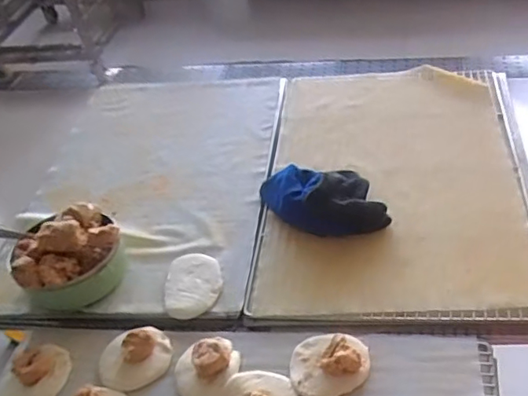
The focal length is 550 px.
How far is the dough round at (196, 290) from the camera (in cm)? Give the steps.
Edges: (192, 253), (192, 319)
Actual size ~ 9.1 cm
Size in the image = 319 - 253 = 66 px
Distance = focal length * actual size / size in the image = 550 * 9.1 / 66 = 75.8 cm
